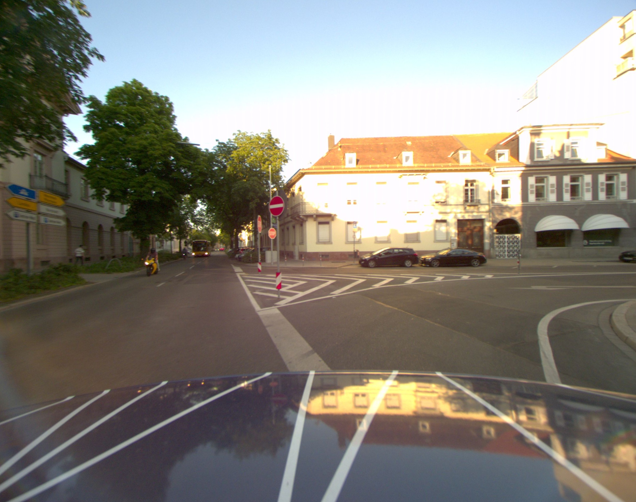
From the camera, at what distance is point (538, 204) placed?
22.5 metres

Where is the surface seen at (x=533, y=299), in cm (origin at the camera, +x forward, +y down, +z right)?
(800, 153, 685)

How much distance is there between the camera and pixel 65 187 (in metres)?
18.3

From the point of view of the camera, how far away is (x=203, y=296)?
8.39 metres

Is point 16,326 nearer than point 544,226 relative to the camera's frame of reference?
Yes

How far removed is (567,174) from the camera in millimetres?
22398

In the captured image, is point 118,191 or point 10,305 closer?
point 10,305

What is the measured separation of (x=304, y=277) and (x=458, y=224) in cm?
1694

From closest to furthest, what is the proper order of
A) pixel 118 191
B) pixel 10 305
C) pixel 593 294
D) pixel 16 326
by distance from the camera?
pixel 16 326 → pixel 10 305 → pixel 593 294 → pixel 118 191

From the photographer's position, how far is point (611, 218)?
21.4 m

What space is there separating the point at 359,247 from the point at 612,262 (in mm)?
19480

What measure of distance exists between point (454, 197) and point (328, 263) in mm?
12980

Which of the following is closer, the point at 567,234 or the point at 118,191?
the point at 118,191

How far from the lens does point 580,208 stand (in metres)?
22.4

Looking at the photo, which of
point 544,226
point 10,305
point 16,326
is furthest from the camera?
point 544,226

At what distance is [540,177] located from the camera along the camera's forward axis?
2255cm

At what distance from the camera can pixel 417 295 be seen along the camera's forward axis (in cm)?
848

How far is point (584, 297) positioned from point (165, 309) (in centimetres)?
1294

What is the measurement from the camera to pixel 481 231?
22895mm

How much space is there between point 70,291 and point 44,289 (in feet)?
2.47

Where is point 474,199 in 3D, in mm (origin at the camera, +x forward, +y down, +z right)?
(23008, -4774, 14478)

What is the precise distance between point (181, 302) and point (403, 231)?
776 inches

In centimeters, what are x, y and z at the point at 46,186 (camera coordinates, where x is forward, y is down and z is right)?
(1765, -475, -2009)
